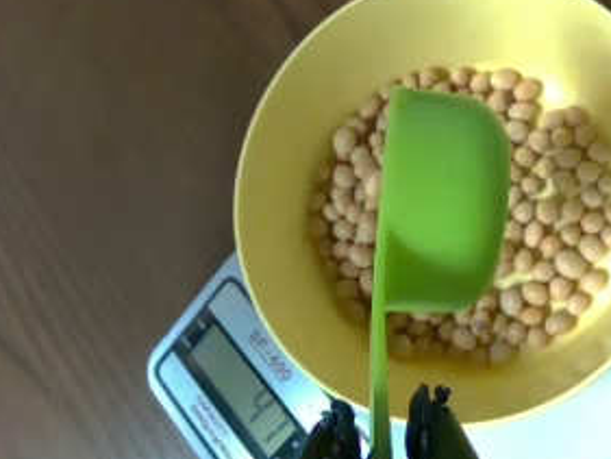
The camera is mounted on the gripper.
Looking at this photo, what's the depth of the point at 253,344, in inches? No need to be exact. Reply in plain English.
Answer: The estimated depth of the point at 253,344 from the camera is 10 in.
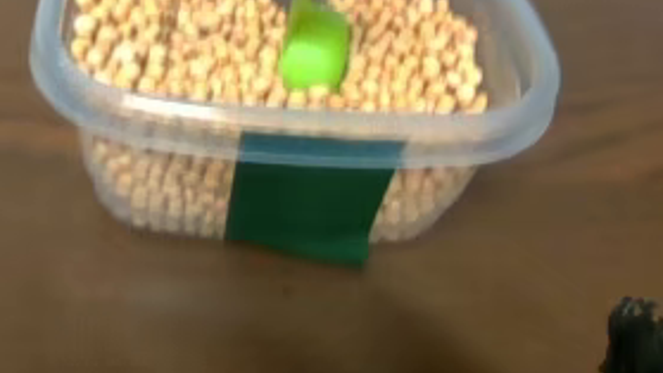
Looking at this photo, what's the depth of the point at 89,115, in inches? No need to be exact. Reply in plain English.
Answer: The estimated depth of the point at 89,115 from the camera is 8 in.
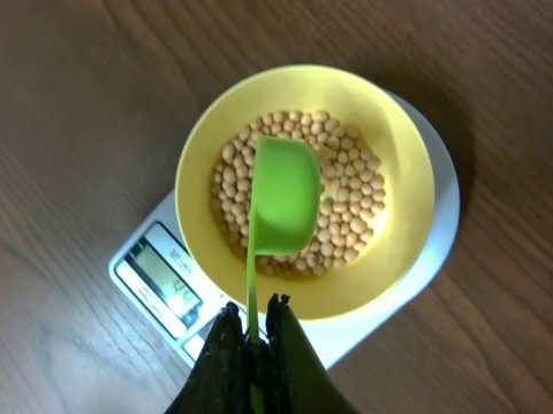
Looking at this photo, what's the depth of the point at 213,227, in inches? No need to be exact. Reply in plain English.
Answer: The estimated depth of the point at 213,227 from the camera is 8 in.
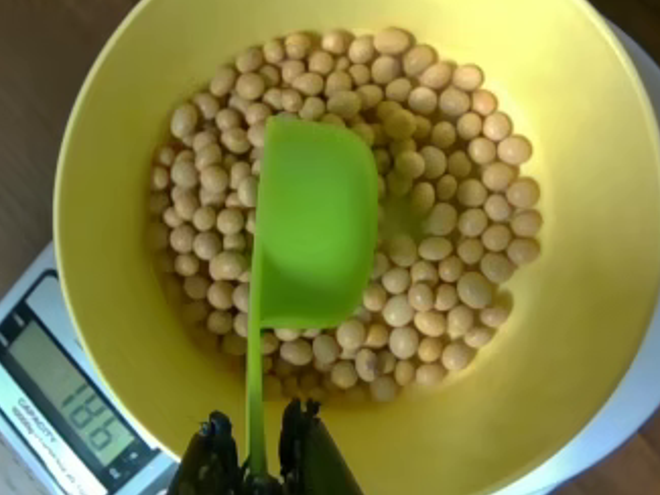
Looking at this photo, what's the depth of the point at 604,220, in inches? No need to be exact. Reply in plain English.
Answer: The estimated depth of the point at 604,220 from the camera is 5 in.
